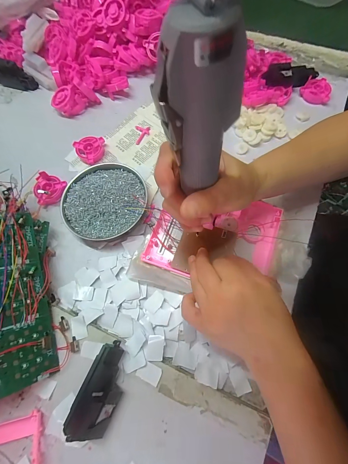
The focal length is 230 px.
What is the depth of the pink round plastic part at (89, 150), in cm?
41.3
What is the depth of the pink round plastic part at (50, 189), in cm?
38.4
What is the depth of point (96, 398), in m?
0.254
